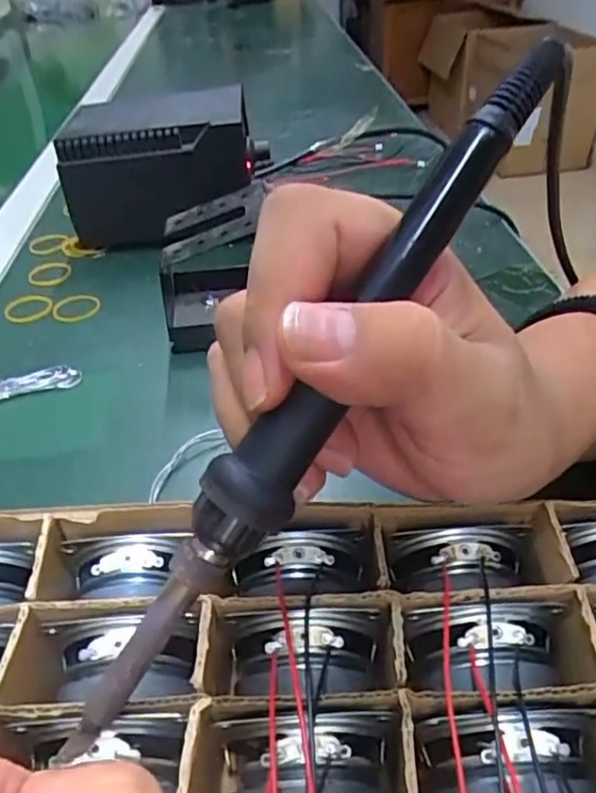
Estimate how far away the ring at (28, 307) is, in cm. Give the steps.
Endpoints: (3, 314), (53, 304)
Actual span ~ 3.5 cm
Span in the image = sqrt((53 - 3)**2 + (314 - 304)**2) = 51 px
Focal length ~ 610 px
Depth = focal length * actual span / span in the image = 610 * 3.5 / 51 = 41.9 cm
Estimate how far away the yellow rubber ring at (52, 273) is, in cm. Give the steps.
Endpoints: (28, 275), (71, 273)
Actual span ~ 3.3 cm
Span in the image = sqrt((71 - 28)**2 + (275 - 273)**2) = 43 px
Depth = focal length * actual span / span in the image = 610 * 3.3 / 43 = 46.8 cm
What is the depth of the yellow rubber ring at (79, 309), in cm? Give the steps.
Endpoints: (51, 313), (101, 304)
Actual span ~ 3.5 cm
Span in the image = sqrt((101 - 51)**2 + (313 - 304)**2) = 51 px
Depth = focal length * actual span / span in the image = 610 * 3.5 / 51 = 41.9 cm
